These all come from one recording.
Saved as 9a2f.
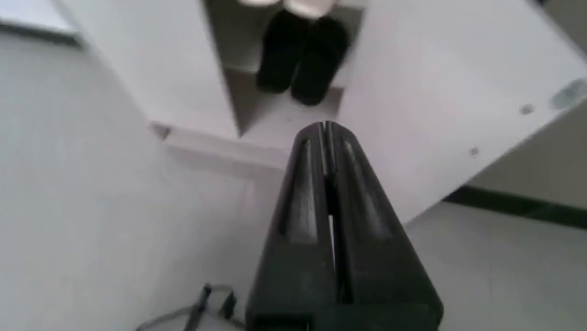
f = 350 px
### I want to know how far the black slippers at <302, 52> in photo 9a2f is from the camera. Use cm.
The depth is 78.0 centimetres.

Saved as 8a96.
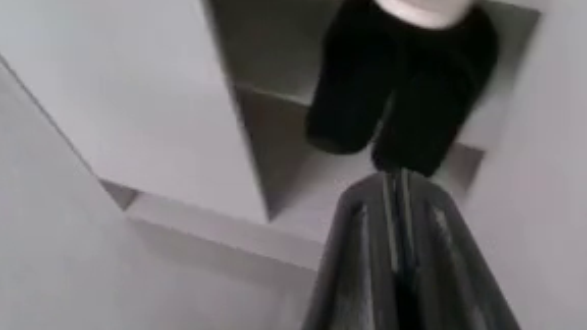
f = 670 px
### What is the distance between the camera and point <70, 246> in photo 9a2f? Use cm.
It's 110.2 centimetres away.

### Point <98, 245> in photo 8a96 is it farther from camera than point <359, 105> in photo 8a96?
yes

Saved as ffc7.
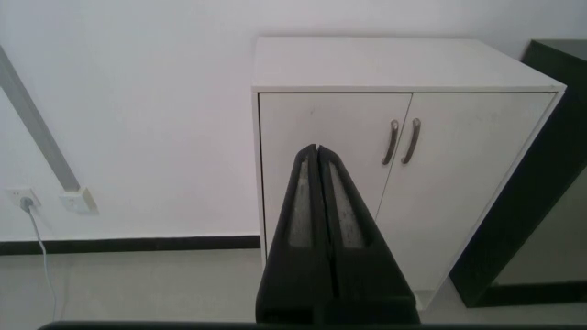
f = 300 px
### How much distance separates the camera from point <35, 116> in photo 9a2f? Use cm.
Estimated at 122.8 centimetres.

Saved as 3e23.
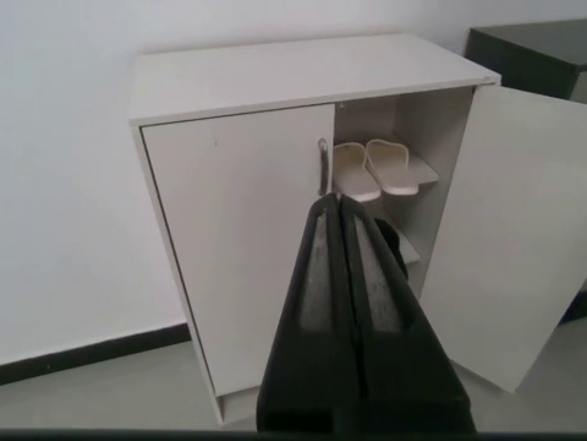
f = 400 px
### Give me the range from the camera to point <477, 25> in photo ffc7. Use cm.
Estimated at 75.0 centimetres.

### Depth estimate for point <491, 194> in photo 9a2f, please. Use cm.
About 102.7 centimetres from the camera.

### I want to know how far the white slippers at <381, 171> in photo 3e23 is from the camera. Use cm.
It's 79.2 centimetres away.

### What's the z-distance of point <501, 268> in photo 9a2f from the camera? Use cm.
Depth: 107.3 centimetres.

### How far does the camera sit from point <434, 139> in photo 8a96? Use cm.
I'd estimate 74.6 centimetres.

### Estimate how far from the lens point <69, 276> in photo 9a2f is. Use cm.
108.0 centimetres from the camera.

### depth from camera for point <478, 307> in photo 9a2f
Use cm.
It's about 105.1 centimetres away.

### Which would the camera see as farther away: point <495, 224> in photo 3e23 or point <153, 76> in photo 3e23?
It's point <495, 224> in photo 3e23.

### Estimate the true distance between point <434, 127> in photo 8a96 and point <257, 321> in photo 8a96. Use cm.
Close to 50.3 centimetres.

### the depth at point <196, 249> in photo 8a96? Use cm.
The camera is 113.5 centimetres from point <196, 249> in photo 8a96.

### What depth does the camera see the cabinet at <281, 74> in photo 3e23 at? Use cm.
Estimated at 60.7 centimetres.

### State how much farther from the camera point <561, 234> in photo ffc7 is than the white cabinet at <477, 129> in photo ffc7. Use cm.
24.9 centimetres farther.

